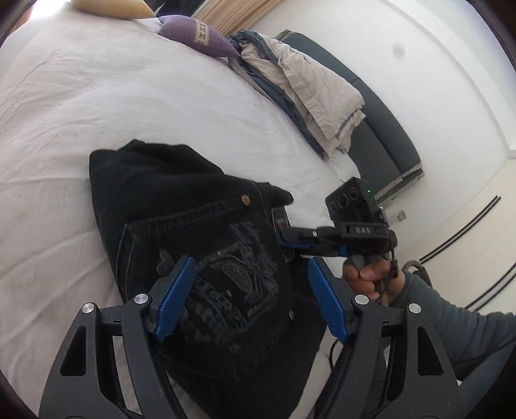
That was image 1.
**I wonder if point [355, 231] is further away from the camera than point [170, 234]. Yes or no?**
yes

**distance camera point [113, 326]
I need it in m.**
~0.053 meters

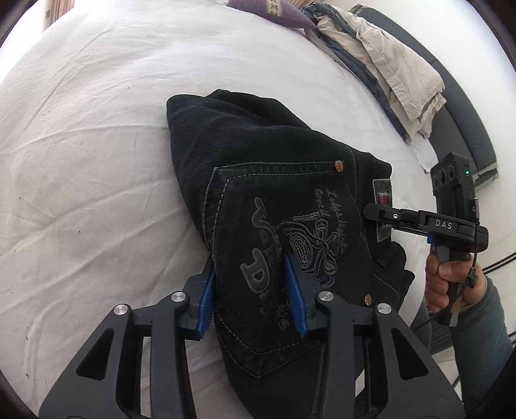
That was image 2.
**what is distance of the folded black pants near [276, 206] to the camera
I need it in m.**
~0.115 meters

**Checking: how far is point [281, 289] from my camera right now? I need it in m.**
~0.110 meters

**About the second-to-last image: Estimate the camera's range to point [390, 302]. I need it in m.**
~0.173 meters

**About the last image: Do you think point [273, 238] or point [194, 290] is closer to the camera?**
point [194, 290]

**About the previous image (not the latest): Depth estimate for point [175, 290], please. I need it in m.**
~0.079 meters

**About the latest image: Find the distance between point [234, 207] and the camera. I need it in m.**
~0.101 meters

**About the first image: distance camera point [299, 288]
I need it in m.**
~0.209 meters

